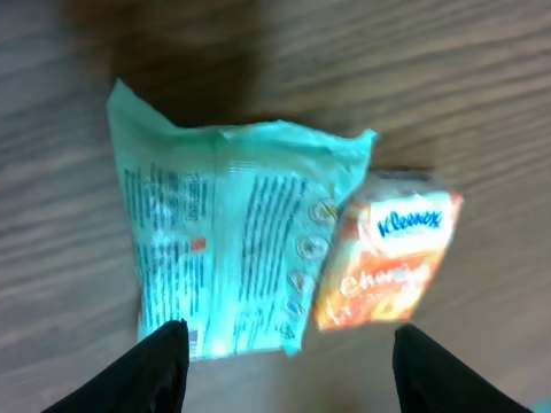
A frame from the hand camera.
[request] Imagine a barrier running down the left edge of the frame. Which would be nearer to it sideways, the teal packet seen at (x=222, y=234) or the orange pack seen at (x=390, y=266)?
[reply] the teal packet
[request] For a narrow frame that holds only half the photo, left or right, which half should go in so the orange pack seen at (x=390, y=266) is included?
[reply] right
